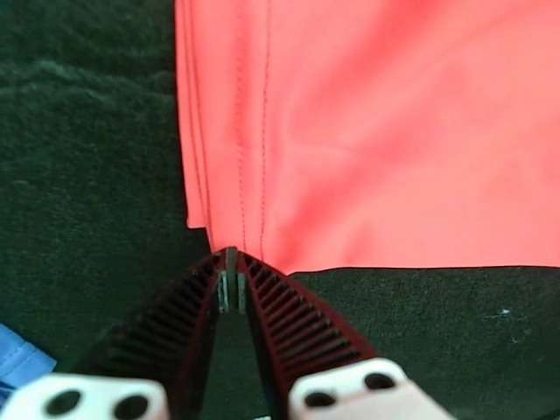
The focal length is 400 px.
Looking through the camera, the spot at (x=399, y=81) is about 114 mm away.
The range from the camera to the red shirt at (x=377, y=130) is 121 mm.
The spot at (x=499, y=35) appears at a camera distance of 110 mm.
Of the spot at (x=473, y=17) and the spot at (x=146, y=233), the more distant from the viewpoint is the spot at (x=146, y=233).
